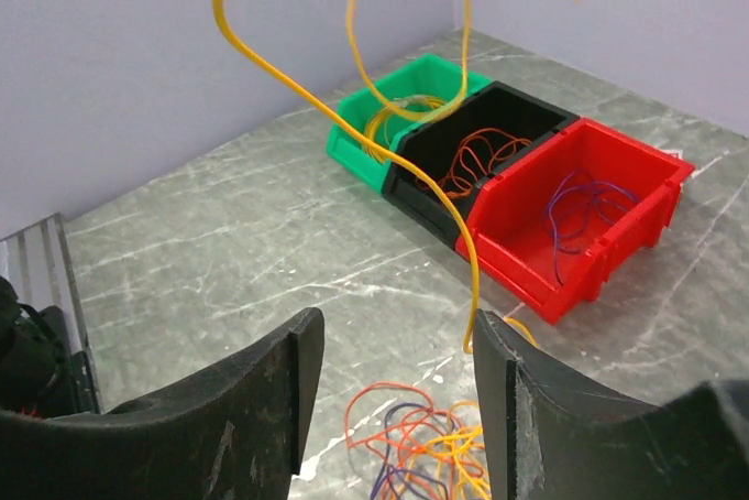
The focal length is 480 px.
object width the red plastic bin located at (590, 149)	12.9 cm.
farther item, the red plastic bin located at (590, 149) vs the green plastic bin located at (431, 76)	The green plastic bin.
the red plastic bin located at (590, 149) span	18.3 cm.
